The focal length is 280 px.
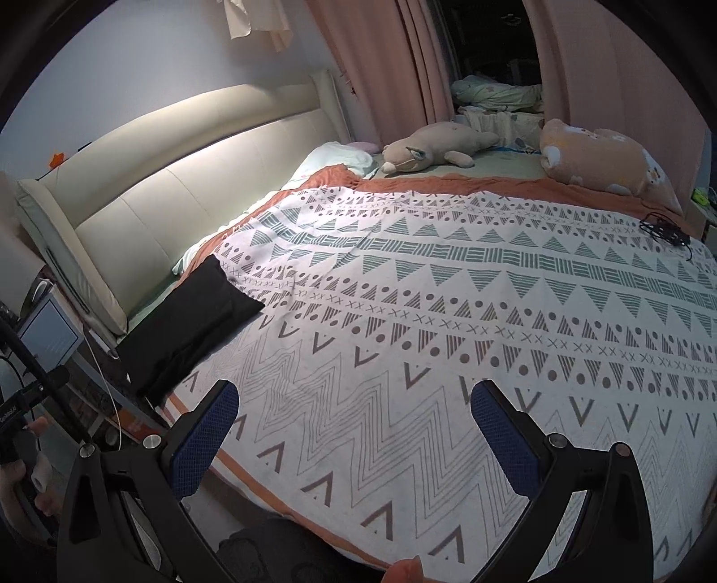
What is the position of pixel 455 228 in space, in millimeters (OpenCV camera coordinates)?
(253, -181, 646)

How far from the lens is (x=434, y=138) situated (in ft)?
3.410

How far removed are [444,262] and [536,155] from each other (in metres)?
1.070

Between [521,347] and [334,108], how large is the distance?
1.577 m

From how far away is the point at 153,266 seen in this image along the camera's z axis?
87.5 centimetres

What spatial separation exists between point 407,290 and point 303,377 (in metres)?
0.245

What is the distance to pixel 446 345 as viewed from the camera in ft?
1.318

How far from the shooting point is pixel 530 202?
0.663 meters

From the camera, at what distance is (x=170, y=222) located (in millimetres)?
936

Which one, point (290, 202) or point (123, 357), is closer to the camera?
point (123, 357)

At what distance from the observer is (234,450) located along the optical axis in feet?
1.065

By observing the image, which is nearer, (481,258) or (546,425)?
(546,425)

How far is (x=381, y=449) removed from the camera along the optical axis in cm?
30.4

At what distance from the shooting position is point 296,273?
661 mm

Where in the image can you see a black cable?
[663, 228]

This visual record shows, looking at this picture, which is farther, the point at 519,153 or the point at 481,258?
the point at 519,153

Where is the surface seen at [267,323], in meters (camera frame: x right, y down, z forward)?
(-0.171, 0.042, 0.545)

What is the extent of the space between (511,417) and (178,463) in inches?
4.24
